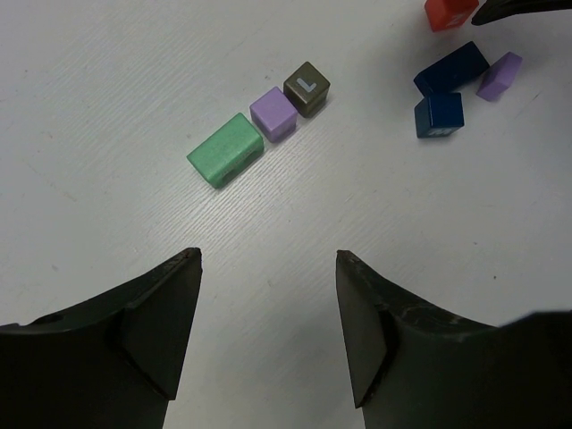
Looking at the picture, what's the actual width of the purple cube seen at (273, 113)? Report lengths in centimetres. Leave out the unit. 3.3
What's the range from the camera to the green bar? Report lengths in centimetres. Leave out the unit. 28.9
I want to know how far the dark cube seen at (307, 89) is from the camera. Report lengths in centimetres. Leave out the unit. 29.3
distance camera the purple cube seen at (273, 113)
Report lengths in centimetres. Leave out the unit. 29.0
